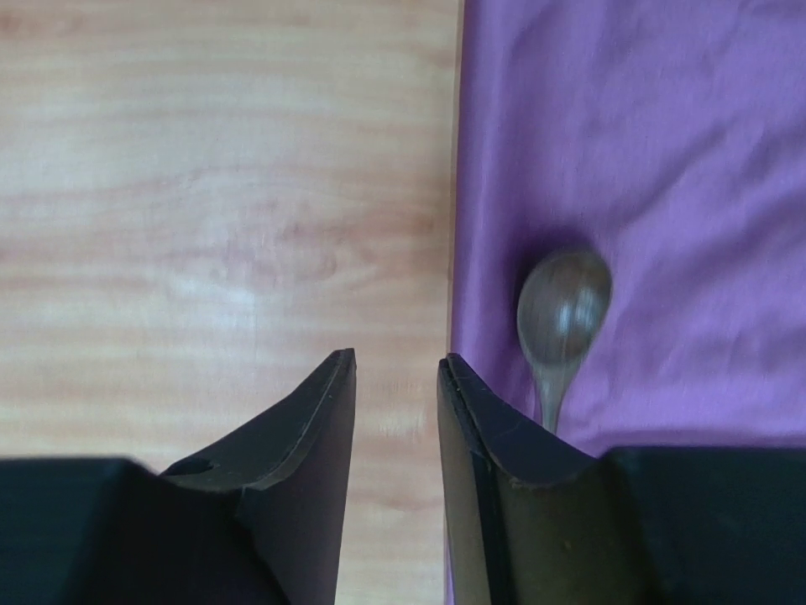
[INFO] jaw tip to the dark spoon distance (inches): 3
